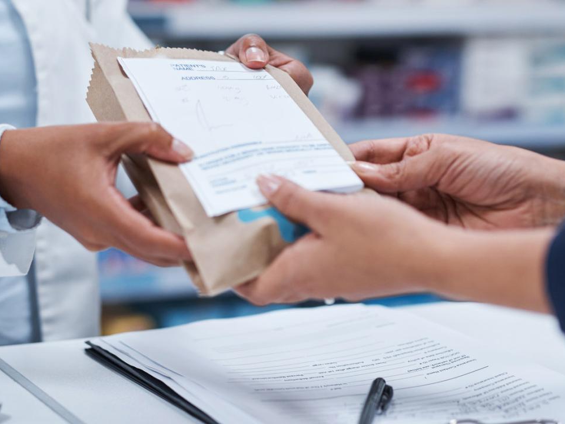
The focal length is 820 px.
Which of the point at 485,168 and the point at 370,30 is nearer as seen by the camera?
the point at 485,168

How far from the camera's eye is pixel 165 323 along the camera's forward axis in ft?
6.95

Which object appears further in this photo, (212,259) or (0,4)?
(0,4)

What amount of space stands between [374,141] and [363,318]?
22 centimetres

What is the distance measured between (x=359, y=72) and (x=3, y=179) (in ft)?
4.91

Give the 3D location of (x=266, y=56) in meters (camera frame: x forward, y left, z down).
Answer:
(0.93, 0.02, -0.18)

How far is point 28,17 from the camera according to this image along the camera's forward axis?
3.39 ft

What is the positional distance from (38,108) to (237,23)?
0.95 metres

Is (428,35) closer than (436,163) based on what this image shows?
No

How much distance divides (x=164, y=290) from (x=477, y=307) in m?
1.06

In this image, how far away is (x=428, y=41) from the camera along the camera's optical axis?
7.88ft

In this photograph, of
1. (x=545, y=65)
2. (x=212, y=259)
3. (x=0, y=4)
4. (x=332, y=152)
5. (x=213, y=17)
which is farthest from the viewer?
(x=545, y=65)

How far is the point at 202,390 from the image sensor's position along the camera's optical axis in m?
0.73

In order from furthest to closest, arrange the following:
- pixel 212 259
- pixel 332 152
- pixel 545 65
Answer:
pixel 545 65, pixel 332 152, pixel 212 259

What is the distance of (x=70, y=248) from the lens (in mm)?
1116

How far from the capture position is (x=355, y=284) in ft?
2.26

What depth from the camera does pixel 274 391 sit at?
29.7 inches

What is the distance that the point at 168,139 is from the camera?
717mm

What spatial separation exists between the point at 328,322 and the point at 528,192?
0.28 meters

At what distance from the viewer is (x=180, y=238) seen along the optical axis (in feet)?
2.30

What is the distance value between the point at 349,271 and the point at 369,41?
1.83 meters

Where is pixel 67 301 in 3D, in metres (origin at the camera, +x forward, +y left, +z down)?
(1.11, 0.30, 0.12)

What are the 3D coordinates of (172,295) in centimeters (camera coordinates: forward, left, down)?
(213, 29, 22)
